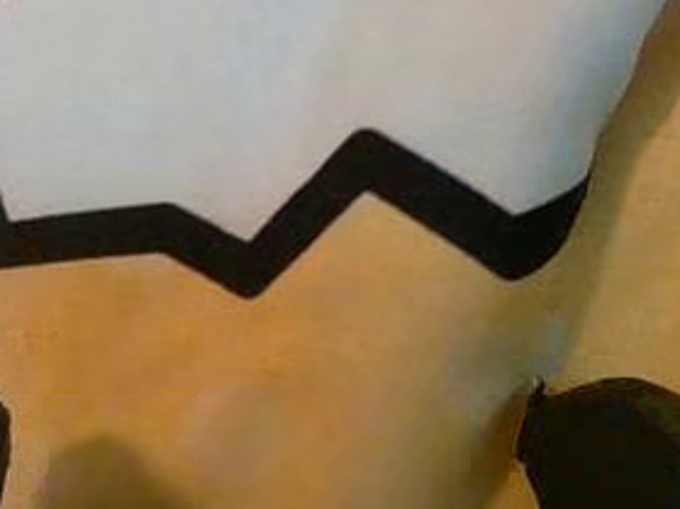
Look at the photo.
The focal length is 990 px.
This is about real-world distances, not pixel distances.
The direct distance between the spot at pixel 62,188 and the spot at pixel 76,364 works out to 21 mm.
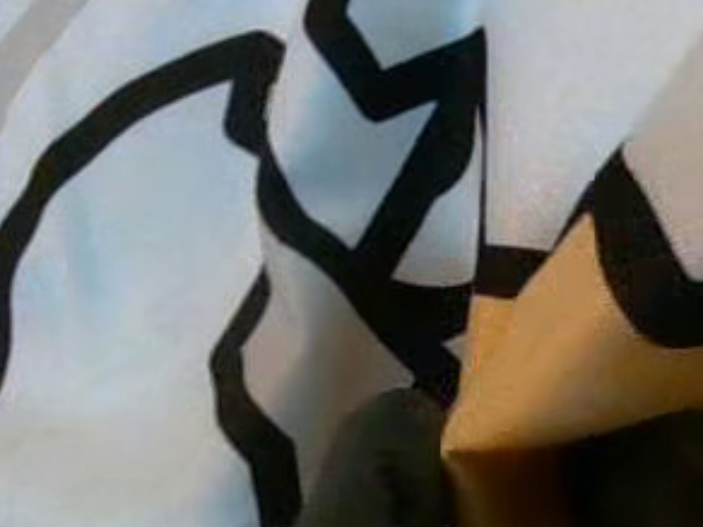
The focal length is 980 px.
The direct distance between the spot at pixel 600,398 and the spot at pixel 157,383 works out to 75 mm.
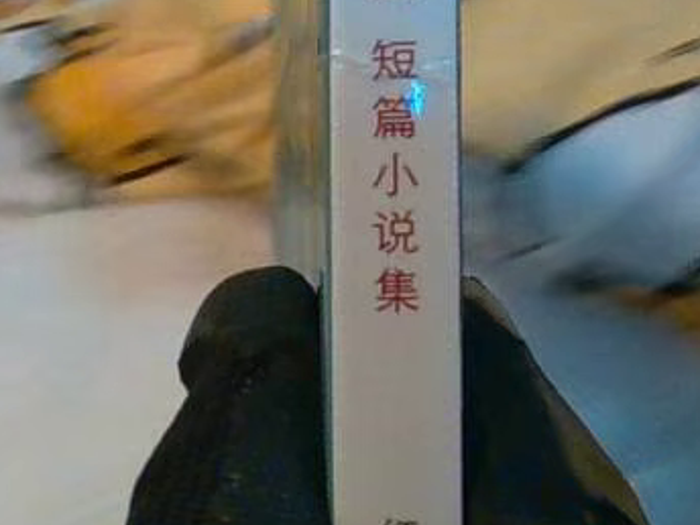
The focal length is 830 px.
The direct distance between the spot at pixel 615,13 and the spot at pixel 609,78 works out to 54 mm.
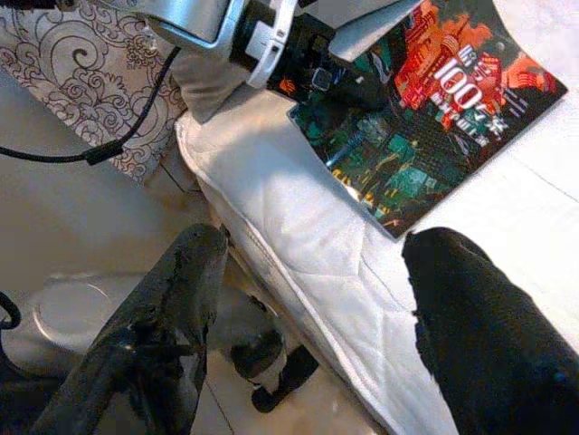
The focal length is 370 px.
The direct distance between the spot at pixel 265,196 and the spot at pixel 503,333 works out to 314 mm.
